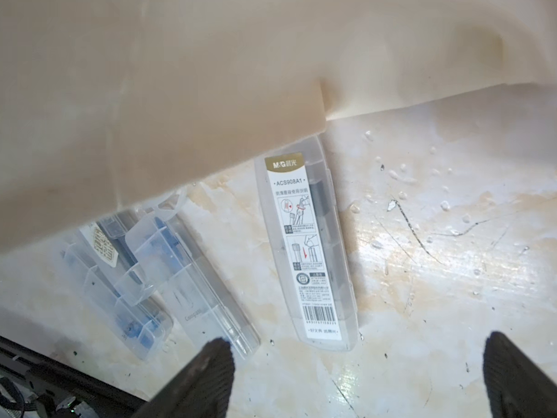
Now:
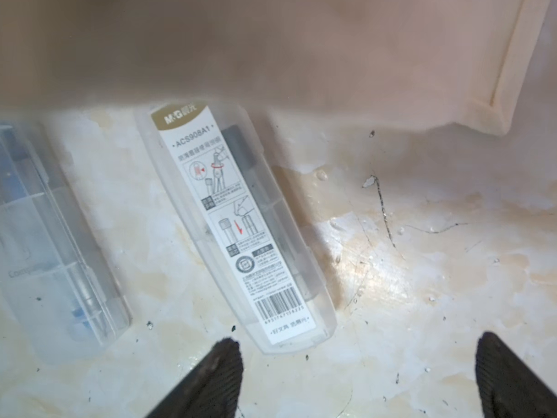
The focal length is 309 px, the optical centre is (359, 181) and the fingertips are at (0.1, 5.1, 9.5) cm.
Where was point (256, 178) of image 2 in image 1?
[325, 224]
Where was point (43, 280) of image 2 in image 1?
[203, 319]
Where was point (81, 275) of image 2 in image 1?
[222, 313]
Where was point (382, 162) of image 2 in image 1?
[397, 187]
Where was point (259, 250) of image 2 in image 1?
[315, 274]
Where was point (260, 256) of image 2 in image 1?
[315, 278]
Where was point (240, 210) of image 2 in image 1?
[309, 242]
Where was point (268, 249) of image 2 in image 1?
[321, 275]
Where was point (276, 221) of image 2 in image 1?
[332, 257]
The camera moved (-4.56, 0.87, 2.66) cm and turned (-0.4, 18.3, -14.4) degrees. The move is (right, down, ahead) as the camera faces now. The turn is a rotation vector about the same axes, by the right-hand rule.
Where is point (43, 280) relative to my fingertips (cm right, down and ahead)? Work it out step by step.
In image 1: (203, 319)
Lens distortion: small, but non-square pixels can throw off triangulation
Depth by eye: about 15.1 cm
Right of the camera: about -15.5 cm
Down from the camera: about 4.5 cm
From the fingertips = (right, down, depth) - fingertips = (-15.5, 4.5, 15.1) - (0.1, 5.1, 9.5) = (-15.6, -0.6, 5.6) cm
Between the fingers? no
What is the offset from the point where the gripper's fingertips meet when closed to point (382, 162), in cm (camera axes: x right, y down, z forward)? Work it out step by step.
In image 1: (397, 187)
Lens distortion: small
With the camera's turn undone = (397, 187) rotated by (0.4, -18.3, 14.4) degrees = (296, 182)
Disparity in x = 296 - 382 = -86 px
Pixels from centre = 296 - 359 = -63 px
Depth = (focal length * move right - pixels from centre * move ahead) / disparity = (309 * (-4.56) - (-63) * 2.66) / (-86) = (-1409.04 - (-167.58)) / (-86) = -1241.46 / (-86) = 14.4 cm
Right of the camera = (x - centre x) * depth / focal length = (382 - 359) * 14.4 / 309 = 1.1 cm
Down from the camera = (y - centre y) * depth / focal length = (162 - 181) * 14.4 / 309 = -0.9 cm
From the fingertips = (right, down, depth) - fingertips = (1.1, -0.9, 14.4) - (0.1, 5.1, 9.5) = (1.0, -6.0, 4.9) cm
Between the fingers? no
